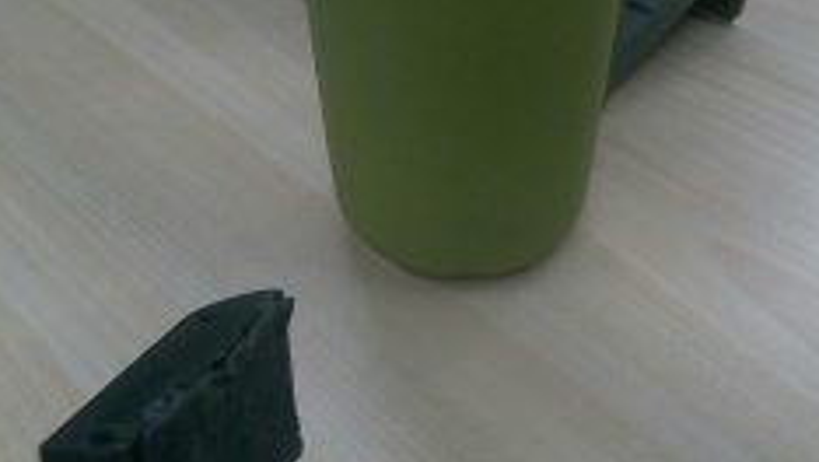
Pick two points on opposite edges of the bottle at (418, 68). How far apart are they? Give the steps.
Real span ~ 6.6 cm
Edge pixels: (316, 68), (607, 68)
Span in the image = 607 - 316 = 291 px
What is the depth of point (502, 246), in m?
0.19
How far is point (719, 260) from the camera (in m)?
0.21
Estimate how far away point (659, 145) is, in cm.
25.0
